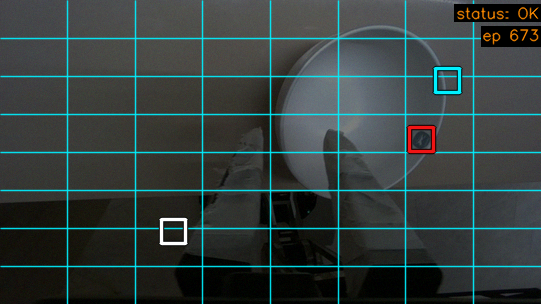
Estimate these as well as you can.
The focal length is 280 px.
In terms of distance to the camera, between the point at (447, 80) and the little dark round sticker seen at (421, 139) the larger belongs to the point at (447, 80).
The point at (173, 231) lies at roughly 51.6 inches from the camera.
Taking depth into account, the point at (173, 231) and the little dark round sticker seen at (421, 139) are 51.5 inches apart.
